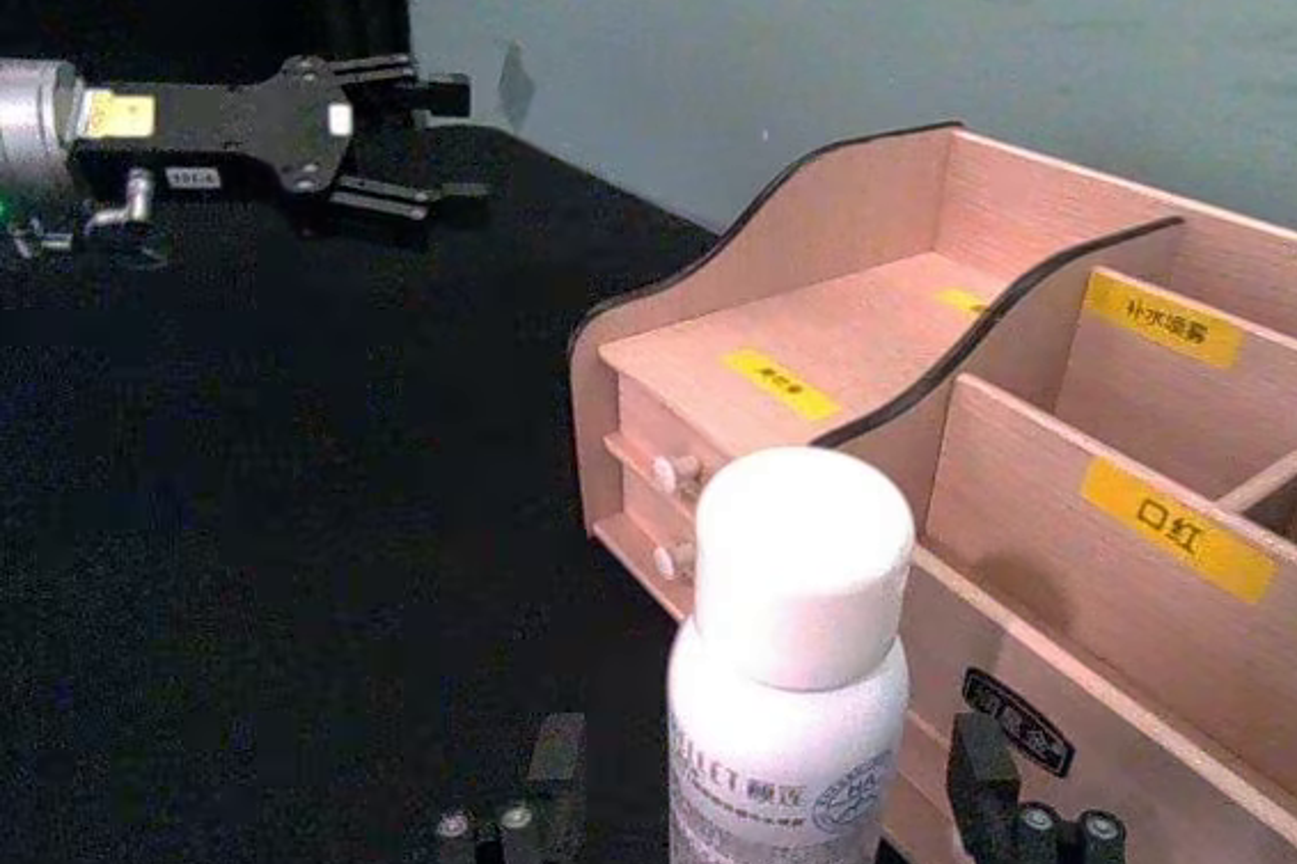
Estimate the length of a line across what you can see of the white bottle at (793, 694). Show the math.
Actual span ≈ 4.1 cm
Edges: (671, 689), (907, 699)
Span in pixels = √((907 − 671)² + (699 − 689)²) = 236 px
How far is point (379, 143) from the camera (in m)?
0.80
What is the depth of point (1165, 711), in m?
0.24
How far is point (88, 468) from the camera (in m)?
0.39
